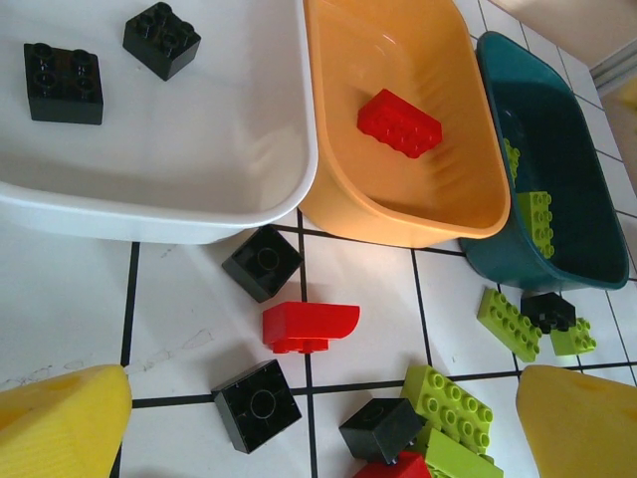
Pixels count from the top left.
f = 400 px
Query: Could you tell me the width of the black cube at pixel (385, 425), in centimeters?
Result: 4.5 centimeters
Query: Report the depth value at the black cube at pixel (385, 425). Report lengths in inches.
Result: 8.3 inches
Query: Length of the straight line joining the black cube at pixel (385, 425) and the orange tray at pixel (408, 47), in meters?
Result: 0.335 meters
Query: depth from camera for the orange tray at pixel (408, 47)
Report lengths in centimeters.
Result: 37.7 centimeters
